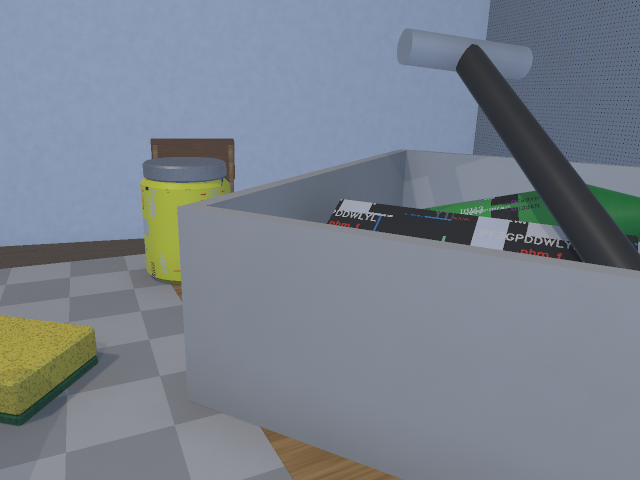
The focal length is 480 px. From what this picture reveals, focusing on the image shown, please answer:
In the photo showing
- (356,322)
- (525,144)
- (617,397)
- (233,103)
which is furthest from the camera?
(233,103)

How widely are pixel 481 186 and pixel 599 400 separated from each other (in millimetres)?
404

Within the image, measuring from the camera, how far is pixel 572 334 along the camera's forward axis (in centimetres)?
18.6

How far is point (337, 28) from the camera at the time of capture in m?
3.734

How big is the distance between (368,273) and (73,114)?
3.669m

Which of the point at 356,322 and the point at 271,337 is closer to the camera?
the point at 356,322

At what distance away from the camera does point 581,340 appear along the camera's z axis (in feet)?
0.608

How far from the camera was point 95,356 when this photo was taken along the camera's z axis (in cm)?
33.0

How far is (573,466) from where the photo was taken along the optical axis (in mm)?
198

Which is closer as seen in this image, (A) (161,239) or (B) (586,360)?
(B) (586,360)

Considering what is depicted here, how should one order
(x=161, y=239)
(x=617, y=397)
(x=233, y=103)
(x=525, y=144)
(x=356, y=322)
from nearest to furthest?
(x=617, y=397) → (x=356, y=322) → (x=525, y=144) → (x=161, y=239) → (x=233, y=103)

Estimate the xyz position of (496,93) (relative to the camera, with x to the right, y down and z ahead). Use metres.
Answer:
(0.125, -0.104, 0.343)

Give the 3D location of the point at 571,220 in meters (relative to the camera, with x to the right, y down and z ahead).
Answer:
(0.142, -0.011, 0.274)

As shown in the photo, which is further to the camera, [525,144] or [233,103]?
[233,103]

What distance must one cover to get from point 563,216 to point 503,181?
28.6 cm

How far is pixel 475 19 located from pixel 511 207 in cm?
429.5

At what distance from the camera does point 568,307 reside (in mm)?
185

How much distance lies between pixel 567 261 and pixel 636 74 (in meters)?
3.374

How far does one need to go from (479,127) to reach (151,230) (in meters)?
4.272

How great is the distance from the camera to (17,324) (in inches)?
12.77

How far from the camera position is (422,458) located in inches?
9.05

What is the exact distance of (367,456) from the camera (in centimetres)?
24.4

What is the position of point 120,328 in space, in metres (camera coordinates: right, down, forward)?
(-0.157, 0.070, 0.382)
